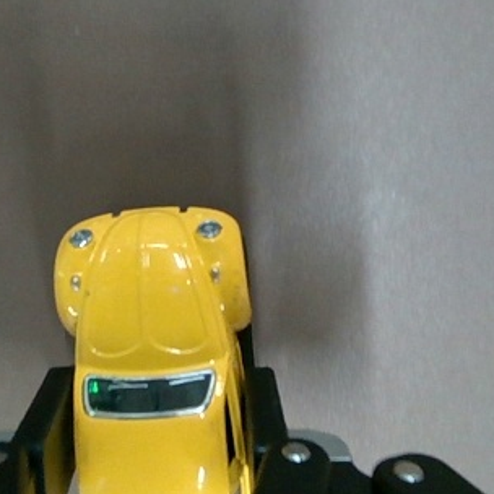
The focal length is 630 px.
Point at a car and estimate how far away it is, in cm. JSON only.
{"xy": [151, 280], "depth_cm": 13.8}
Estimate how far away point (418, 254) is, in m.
0.162
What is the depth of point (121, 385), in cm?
13.3
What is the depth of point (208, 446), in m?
0.131
